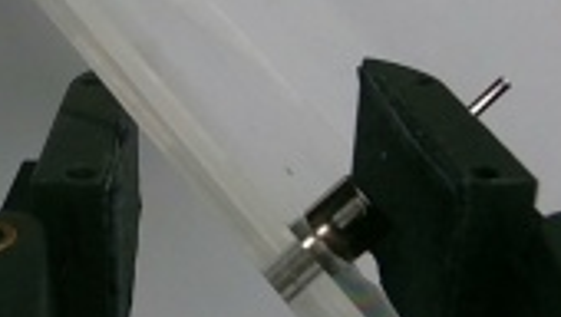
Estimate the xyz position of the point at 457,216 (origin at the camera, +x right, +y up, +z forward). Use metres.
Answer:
(0.018, -0.006, 0.078)

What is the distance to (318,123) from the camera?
0.317 metres

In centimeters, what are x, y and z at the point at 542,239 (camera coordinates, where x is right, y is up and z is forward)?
(2.5, -0.7, 7.4)

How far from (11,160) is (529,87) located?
0.262 meters

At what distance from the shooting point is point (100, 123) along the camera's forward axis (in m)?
0.087

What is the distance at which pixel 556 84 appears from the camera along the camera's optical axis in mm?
395

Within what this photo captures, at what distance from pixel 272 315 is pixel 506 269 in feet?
0.626

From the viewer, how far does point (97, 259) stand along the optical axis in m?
0.075

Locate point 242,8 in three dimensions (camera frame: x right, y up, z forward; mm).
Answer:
(-18, 71, 335)

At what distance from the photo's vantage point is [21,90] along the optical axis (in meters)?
0.266

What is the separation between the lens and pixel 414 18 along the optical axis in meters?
0.378

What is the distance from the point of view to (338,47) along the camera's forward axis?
345mm

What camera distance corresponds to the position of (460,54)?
1.236 ft

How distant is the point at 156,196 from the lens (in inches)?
10.54

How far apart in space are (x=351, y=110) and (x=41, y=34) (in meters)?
0.140
